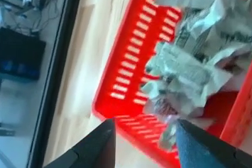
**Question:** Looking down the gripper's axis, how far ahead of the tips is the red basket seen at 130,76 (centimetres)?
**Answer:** ~9.5 cm

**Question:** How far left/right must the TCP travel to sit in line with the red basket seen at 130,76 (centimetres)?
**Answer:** Left: 0.6 cm

